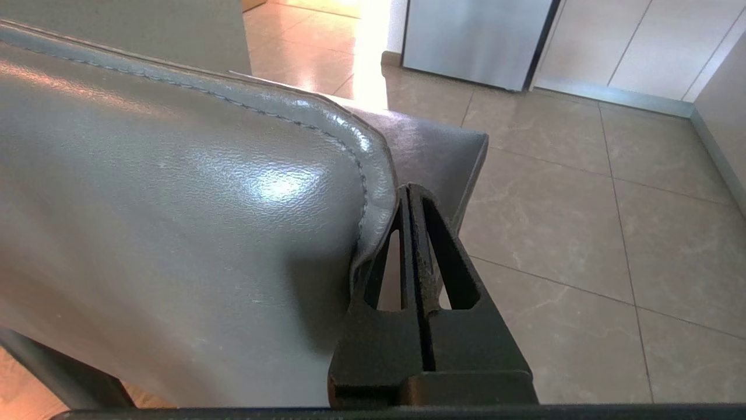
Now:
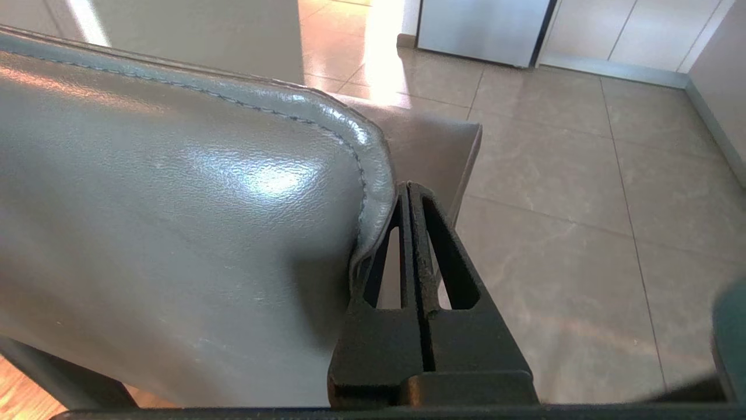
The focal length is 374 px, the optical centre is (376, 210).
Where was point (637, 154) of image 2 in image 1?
[639, 197]
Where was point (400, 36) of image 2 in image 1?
[384, 53]
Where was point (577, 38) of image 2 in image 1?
[575, 60]
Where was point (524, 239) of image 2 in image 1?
[507, 307]
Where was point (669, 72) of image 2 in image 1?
[673, 100]
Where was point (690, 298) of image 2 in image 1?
[703, 389]
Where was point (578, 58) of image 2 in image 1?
[576, 81]
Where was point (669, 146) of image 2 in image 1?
[675, 186]
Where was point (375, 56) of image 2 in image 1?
[355, 75]
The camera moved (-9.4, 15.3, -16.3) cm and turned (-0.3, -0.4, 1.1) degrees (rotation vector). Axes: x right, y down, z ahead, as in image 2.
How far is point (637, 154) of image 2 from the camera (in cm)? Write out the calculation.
Same point in image 1: (639, 197)
Lens distortion: small
Without the rotation = (639, 197) rotated by (0.3, 0.4, -1.1) degrees = (643, 190)
Disparity in y = 190 - 154 = 36 px
Pixels from centre = 190 - 210 = -20 px
Depth = (focal length * move down - pixels from centre * move ahead) / disparity = (374 * 15.3 - (-20) * (-16.3)) / 36 = (5722.2 - 326) / 36 = 5396.2 / 36 = 149.9 cm
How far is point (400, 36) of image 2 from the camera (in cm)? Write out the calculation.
Same point in image 1: (384, 53)
Lens distortion: small
Without the rotation = (384, 53) rotated by (0.3, 0.4, -1.1) degrees = (384, 51)
Disparity in x = 384 - 400 = -16 px
Pixels from centre = 384 - 376 = 8 px
Depth = (focal length * move right - pixels from centre * move ahead) / disparity = (374 * (-9.4) - 8 * (-16.3)) / (-16) = (-3515.6 - (-130.4)) / (-16) = -3385.2 / (-16) = 211.6 cm
